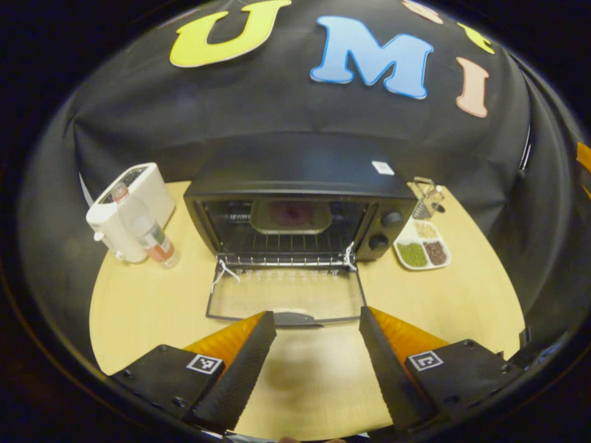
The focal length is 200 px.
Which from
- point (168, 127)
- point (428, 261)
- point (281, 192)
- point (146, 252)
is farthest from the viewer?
point (168, 127)

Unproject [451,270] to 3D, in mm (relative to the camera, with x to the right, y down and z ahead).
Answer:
(377, 136, 355)

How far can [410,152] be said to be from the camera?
52.5 centimetres

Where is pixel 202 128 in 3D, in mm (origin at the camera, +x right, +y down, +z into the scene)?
(-270, -298, 460)

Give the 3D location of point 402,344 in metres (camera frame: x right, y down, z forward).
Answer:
(0.057, 0.078, 0.076)

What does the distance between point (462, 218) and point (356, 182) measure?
0.533 meters

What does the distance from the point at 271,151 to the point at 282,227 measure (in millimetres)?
163

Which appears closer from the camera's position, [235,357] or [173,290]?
[235,357]

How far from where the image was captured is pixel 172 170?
1.802 ft

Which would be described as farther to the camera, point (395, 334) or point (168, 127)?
point (168, 127)

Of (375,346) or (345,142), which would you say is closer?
(375,346)

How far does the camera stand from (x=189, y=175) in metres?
0.573

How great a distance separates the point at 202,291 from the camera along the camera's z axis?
337 mm

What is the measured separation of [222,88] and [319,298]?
60.9 cm

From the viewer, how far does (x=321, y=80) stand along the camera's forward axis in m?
0.381

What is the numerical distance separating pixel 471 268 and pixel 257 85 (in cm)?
78.3

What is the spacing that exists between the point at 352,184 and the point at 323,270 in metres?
0.209

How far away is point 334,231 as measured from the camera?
40.8cm

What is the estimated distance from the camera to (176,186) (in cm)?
60.1

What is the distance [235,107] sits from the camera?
1.399 feet

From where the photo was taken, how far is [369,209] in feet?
0.911

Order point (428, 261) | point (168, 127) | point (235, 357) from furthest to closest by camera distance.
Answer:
1. point (168, 127)
2. point (428, 261)
3. point (235, 357)

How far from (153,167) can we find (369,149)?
520mm
